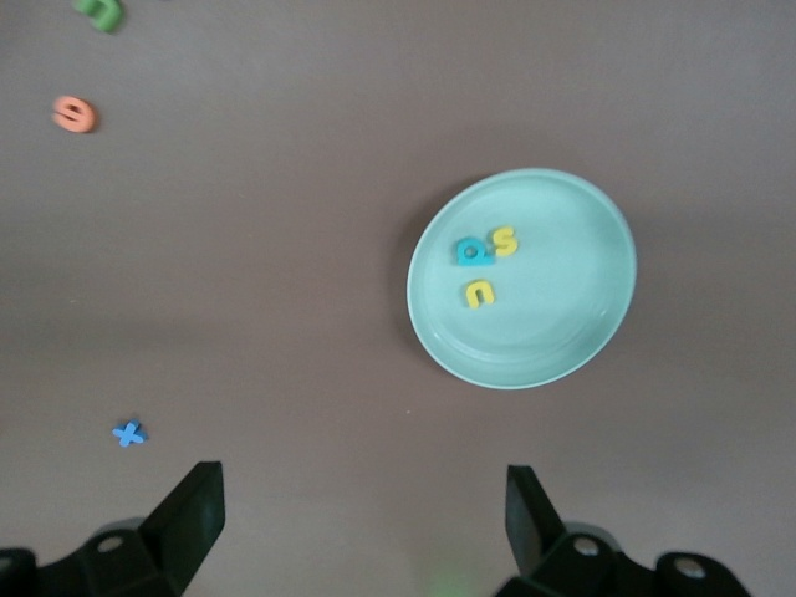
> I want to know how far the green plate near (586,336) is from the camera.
17.5 inches
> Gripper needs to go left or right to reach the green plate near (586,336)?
Right
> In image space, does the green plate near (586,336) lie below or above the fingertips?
Above
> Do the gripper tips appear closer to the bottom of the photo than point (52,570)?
No
